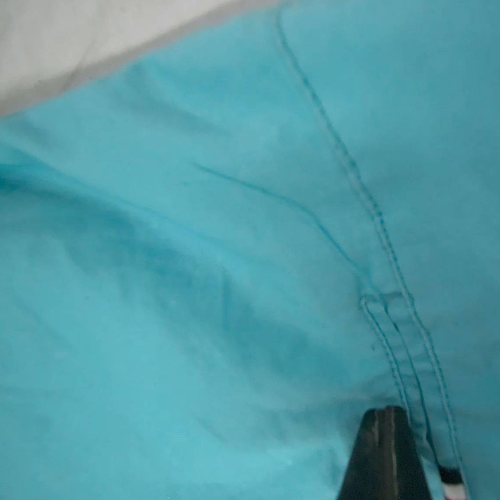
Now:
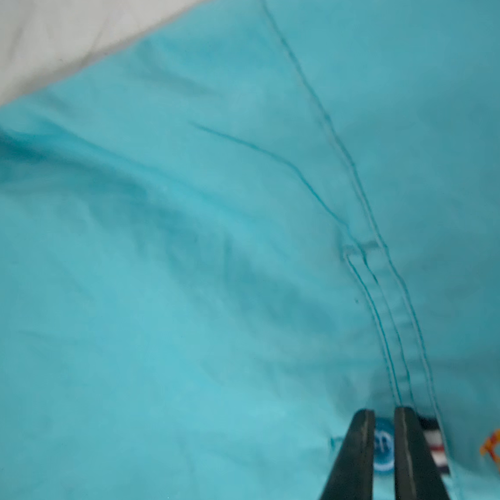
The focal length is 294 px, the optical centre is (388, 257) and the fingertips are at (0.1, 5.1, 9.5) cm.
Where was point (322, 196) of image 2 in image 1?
[341, 244]
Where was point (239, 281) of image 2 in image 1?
[239, 328]
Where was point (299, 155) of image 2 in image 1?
[317, 202]
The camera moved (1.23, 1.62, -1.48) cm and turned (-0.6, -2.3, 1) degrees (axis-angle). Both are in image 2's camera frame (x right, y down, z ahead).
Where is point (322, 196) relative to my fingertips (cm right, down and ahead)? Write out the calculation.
Same point in image 1: (341, 244)
Lens distortion: small, but non-square pixels can throw off triangulation
Estimated depth: about 10.2 cm
Right of the camera = (x - centre x) * depth / focal length = (322 - 388) * 10.2 / 294 = -2.3 cm
Down from the camera = (y - centre y) * depth / focal length = (196 - 257) * 10.2 / 294 = -2.1 cm
Offset = (right, down, depth) - fingertips = (-2.3, -2.1, 10.2) - (0.1, 5.1, 9.5) = (-2.4, -7.2, 0.7) cm
Is that point where the fingertips would close? no
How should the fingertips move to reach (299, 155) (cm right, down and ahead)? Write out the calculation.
Same point in image 1: (317, 202)
Lens distortion: small, but non-square pixels can throw off triangulation
Estimated depth: about 10.2 cm
Right of the camera: about -3.1 cm
Down from the camera: about -3.3 cm
Offset = (right, down, depth) - fingertips = (-3.1, -3.3, 10.2) - (0.1, 5.1, 9.5) = (-3.2, -8.4, 0.7) cm
Is that point where the fingertips would close? no
